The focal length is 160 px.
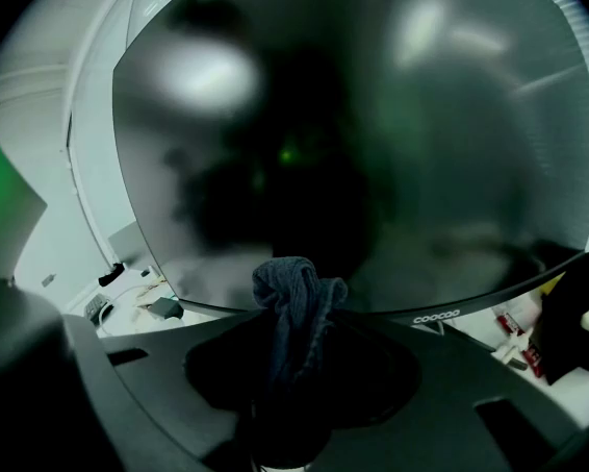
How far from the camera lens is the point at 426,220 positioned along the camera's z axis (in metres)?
0.081

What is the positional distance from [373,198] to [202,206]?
126 mm

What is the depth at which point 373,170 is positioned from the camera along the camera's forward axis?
0.257ft

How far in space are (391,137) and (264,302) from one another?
126 millimetres

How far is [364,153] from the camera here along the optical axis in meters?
0.076

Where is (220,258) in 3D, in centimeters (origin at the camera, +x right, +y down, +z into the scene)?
(-6.8, 2.1, 13.6)

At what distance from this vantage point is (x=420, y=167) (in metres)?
0.070

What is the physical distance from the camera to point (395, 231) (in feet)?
0.293

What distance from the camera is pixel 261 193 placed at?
0.330 feet

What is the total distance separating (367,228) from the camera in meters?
0.093

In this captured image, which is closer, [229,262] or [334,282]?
[334,282]

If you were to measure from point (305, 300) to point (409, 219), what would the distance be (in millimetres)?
81

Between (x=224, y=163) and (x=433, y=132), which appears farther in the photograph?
(x=224, y=163)

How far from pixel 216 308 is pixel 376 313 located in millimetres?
177

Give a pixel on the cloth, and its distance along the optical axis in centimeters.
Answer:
(297, 301), 8.8 centimeters

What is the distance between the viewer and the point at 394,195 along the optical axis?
0.264ft

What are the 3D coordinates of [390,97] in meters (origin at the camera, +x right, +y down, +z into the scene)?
(0.051, -0.075, 0.058)
